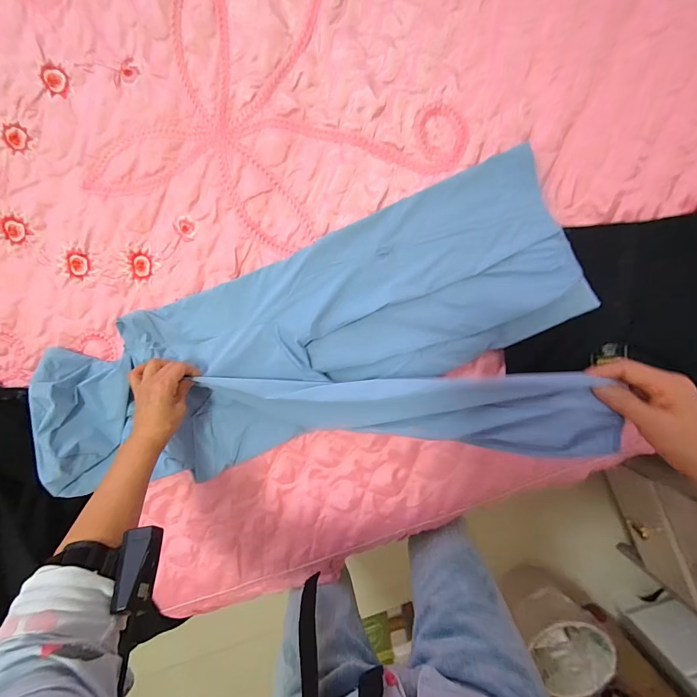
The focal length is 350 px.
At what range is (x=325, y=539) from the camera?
57.0 centimetres

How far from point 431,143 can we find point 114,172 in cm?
48.7

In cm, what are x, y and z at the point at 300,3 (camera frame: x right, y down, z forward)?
(-7.1, -48.9, 51.0)

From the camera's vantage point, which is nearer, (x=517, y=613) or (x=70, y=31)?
(x=70, y=31)

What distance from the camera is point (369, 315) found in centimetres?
52.8

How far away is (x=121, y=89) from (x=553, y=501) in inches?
63.14

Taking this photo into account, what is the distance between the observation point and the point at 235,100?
0.521 m

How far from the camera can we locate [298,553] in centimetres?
58.0

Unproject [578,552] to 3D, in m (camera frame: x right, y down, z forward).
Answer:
(0.791, 0.708, 1.244)

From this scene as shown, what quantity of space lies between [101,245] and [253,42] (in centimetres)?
38.0

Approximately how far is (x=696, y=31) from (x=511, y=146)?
0.878 ft

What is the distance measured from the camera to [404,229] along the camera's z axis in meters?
0.521

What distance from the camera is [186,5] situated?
0.513m

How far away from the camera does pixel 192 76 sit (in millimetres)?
522

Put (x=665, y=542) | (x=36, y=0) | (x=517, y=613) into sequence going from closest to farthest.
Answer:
1. (x=36, y=0)
2. (x=665, y=542)
3. (x=517, y=613)

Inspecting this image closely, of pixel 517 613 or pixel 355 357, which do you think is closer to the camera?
pixel 355 357

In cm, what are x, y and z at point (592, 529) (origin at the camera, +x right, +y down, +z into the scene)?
(80.6, 60.6, 120.3)

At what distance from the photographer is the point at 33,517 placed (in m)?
0.514

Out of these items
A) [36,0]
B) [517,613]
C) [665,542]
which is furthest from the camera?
[517,613]

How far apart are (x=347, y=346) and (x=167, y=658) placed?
0.834 m

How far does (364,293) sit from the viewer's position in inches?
20.62

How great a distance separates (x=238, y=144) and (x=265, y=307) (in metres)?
0.246

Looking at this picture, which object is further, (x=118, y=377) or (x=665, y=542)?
(x=665, y=542)
